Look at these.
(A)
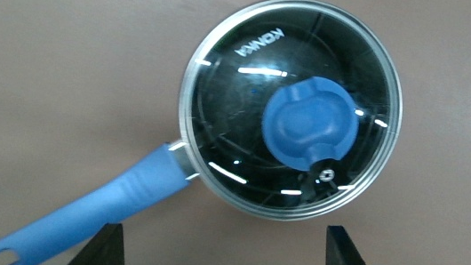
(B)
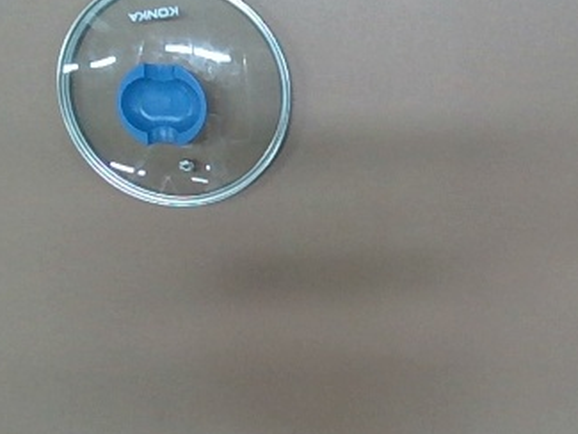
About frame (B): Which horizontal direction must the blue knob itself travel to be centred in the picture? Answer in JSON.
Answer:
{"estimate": "right"}
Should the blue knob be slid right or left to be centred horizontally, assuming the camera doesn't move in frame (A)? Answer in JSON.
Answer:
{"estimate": "left"}
